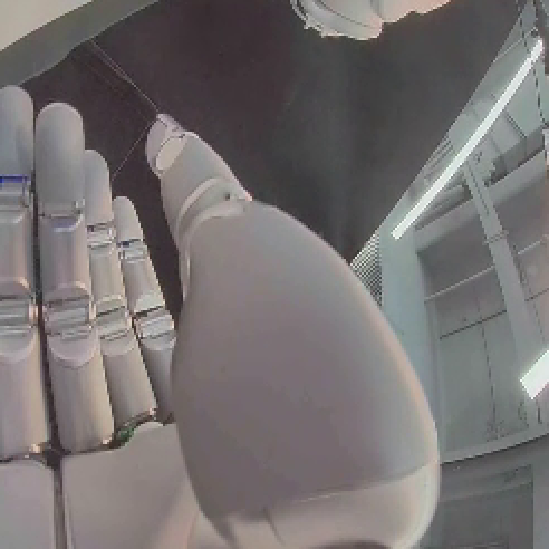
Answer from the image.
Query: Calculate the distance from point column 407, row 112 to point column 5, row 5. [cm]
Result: 135 centimetres
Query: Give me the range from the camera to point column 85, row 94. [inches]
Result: 26 inches
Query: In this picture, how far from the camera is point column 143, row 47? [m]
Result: 0.79 metres
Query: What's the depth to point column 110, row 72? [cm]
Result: 72 centimetres
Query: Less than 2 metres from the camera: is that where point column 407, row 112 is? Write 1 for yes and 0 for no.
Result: 1
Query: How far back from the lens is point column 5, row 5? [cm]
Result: 13 centimetres
